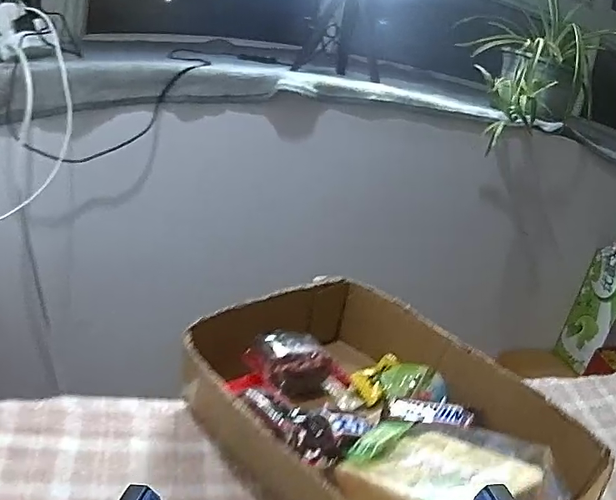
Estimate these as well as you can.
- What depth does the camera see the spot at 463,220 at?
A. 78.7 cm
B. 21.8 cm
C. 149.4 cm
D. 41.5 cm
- A
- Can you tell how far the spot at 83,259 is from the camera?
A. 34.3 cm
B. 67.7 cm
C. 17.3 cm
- B
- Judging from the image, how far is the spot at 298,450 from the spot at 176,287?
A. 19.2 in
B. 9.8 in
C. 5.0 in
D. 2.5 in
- A
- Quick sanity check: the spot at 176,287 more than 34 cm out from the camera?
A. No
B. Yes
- B
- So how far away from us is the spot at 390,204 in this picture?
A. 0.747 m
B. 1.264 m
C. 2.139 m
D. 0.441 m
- A
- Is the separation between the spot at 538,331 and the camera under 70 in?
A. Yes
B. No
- A
